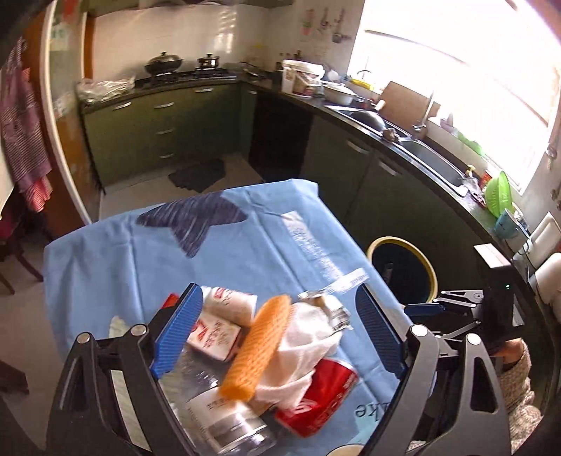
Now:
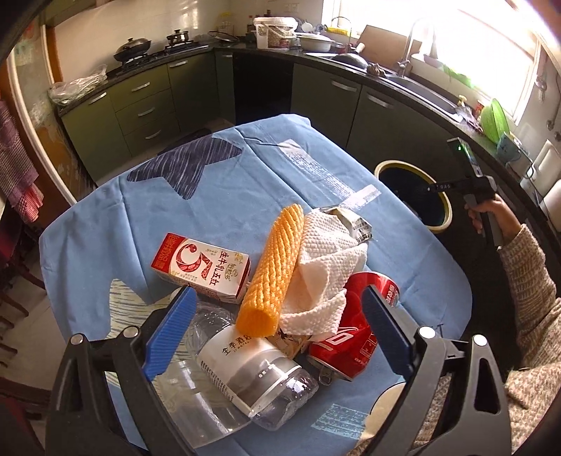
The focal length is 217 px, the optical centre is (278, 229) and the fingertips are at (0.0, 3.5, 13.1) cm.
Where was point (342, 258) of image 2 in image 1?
[315, 349]
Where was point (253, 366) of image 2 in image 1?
[228, 421]
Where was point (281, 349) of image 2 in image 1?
[253, 408]
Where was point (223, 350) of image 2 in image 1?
[208, 405]
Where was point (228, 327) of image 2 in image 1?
[214, 389]
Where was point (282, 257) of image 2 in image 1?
[263, 347]
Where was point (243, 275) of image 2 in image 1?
[233, 344]
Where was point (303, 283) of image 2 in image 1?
[279, 364]
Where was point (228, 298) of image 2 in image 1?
[217, 361]
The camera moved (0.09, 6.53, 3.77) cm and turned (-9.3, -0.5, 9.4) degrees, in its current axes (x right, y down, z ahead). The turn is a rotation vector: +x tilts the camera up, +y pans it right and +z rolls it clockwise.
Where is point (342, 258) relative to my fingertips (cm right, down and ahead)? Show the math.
Same point in image 1: (315, 349)
Lens distortion: too large to triangulate
Depth ≈ 20.2 cm
Right of the camera ≈ 6.2 cm
Down from the camera ≈ 2.8 cm
From the fingertips = (right, down, depth) − fingertips = (6.2, 2.8, 20.2) − (0.0, 3.5, 13.1) = (6.2, -0.7, 7.1) cm
Between the fingers? no
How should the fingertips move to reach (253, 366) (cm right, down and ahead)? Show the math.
Same point in image 1: (228, 421)
Lens distortion: too large to triangulate
Depth ≈ 13.9 cm
Right of the camera ≈ -1.9 cm
Down from the camera ≈ 10.3 cm
From the fingertips = (right, down, depth) − fingertips = (-1.9, 10.3, 13.9) − (0.0, 3.5, 13.1) = (-1.9, 6.8, 0.8) cm
Between the fingers? no
